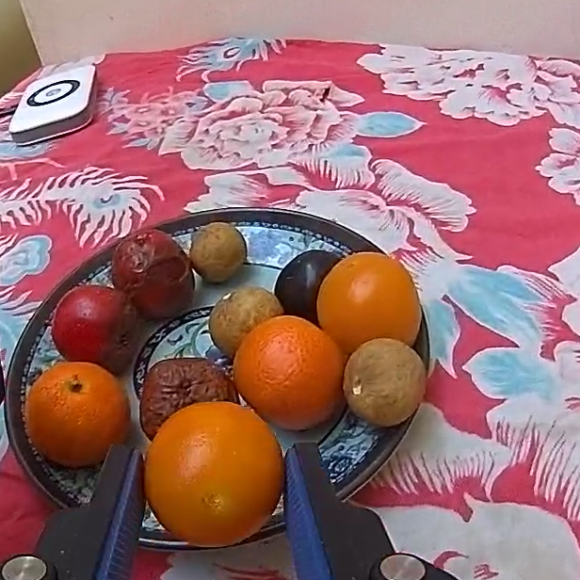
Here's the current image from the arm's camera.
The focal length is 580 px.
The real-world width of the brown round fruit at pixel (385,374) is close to 1 inch.
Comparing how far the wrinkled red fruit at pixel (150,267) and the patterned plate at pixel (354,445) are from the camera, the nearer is the patterned plate.
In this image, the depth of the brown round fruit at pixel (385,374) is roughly 6 inches.
